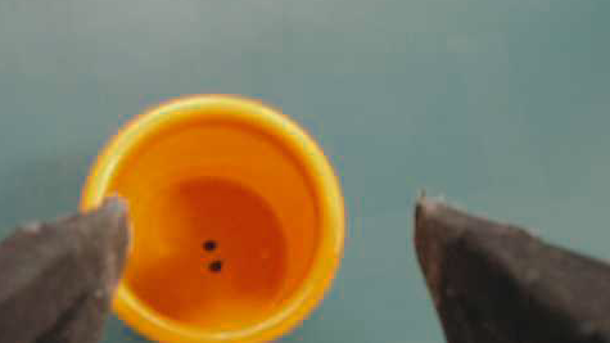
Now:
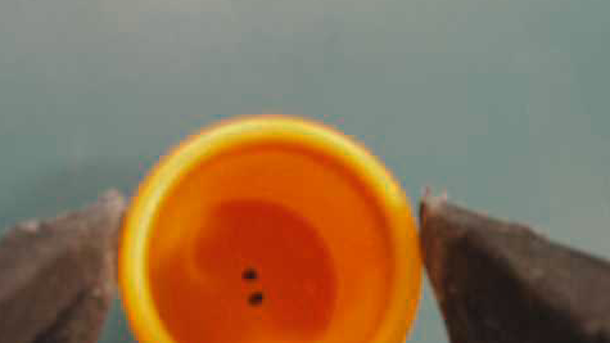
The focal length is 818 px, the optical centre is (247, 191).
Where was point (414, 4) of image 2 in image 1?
[356, 2]
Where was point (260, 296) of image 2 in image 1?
[219, 264]
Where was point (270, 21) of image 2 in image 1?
[226, 21]
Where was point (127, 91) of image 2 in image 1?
[100, 88]
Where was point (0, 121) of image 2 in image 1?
out of view
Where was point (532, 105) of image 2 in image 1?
[465, 89]
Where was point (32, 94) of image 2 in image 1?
[15, 93]
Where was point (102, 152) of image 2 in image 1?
[78, 142]
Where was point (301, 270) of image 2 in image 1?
[257, 239]
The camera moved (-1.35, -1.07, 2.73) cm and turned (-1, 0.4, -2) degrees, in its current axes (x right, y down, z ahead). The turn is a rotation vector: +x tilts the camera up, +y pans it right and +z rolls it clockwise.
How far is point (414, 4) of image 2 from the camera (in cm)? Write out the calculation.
Same point in image 1: (356, 2)
Lens distortion: small
With the camera's turn undone = (356, 2) rotated by (1, -0.4, 2) degrees = (357, -9)
Disparity in x = 357 - 414 = -57 px
Pixels from centre = 357 - 247 = 110 px
Depth = (focal length * move right - pixels from centre * move ahead) / disparity = (818 * (-1.35) - 110 * 2.73) / (-57) = (-1104.3 - 300.3) / (-57) = -1404.6 / (-57) = 24.6 cm
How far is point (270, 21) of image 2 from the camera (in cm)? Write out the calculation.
Same point in image 1: (226, 21)
Lens distortion: small
With the camera's turn undone = (226, 21) rotated by (1, -0.4, 2) degrees = (226, 5)
Disparity in x = 226 - 270 = -44 px
Pixels from centre = 226 - 247 = -21 px
Depth = (focal length * move right - pixels from centre * move ahead) / disparity = (818 * (-1.35) - (-21) * 2.73) / (-44) = (-1104.3 - (-57.33)) / (-44) = -1046.97 / (-44) = 23.8 cm
